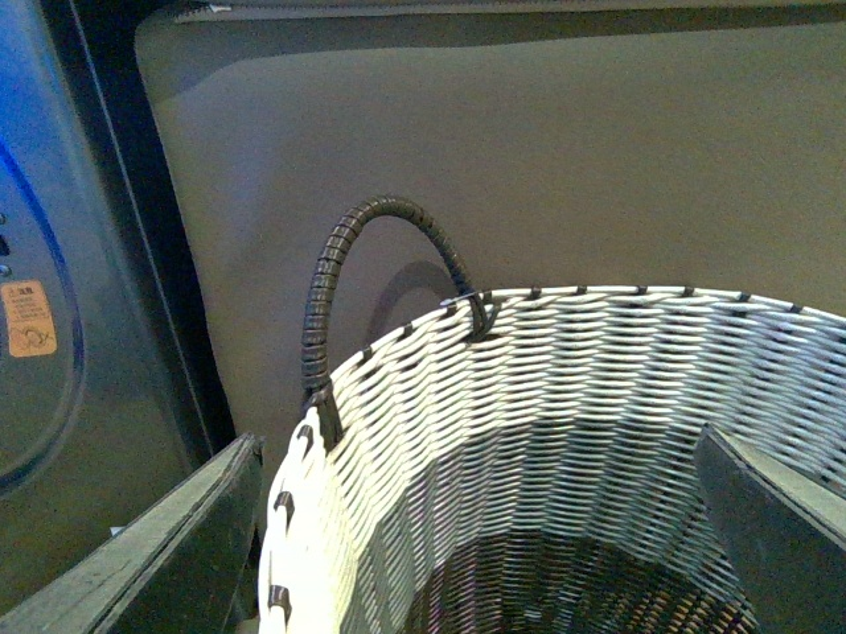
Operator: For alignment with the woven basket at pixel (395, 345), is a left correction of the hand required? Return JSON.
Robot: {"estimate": true}
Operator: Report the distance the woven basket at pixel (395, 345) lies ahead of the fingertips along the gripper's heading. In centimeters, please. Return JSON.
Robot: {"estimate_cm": 18.1}
